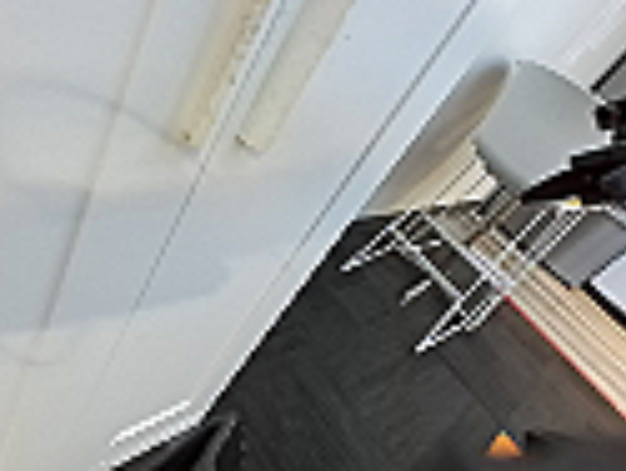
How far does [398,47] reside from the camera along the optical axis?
1.725ft

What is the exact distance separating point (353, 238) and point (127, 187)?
2.008 metres

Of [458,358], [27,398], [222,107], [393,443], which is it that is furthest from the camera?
[458,358]

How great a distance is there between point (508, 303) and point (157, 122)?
2844 mm

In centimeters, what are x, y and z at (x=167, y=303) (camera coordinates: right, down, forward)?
(-20.3, 9.5, 61.8)

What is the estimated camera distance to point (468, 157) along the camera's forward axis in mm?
2916

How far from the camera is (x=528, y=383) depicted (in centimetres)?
221.0

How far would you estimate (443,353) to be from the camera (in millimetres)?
2020

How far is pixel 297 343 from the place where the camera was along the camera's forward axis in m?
1.585

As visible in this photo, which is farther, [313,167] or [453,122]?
[453,122]

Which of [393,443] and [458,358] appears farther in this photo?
[458,358]

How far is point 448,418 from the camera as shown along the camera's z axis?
169.6 centimetres

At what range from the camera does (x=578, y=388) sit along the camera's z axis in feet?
8.031

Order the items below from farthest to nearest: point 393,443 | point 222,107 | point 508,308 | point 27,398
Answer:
point 508,308, point 393,443, point 27,398, point 222,107

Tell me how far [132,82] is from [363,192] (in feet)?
1.554

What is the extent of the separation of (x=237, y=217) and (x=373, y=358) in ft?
4.284

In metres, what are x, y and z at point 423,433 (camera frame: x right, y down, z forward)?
(0.384, 0.693, 1.569)

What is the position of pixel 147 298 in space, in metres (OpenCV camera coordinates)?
(-0.215, 0.081, 0.573)

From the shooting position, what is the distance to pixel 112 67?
12.56 inches

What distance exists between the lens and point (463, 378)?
194.6cm

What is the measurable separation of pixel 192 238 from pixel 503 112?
5.039 feet

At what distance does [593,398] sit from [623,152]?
2600 mm

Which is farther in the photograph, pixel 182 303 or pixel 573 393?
pixel 573 393
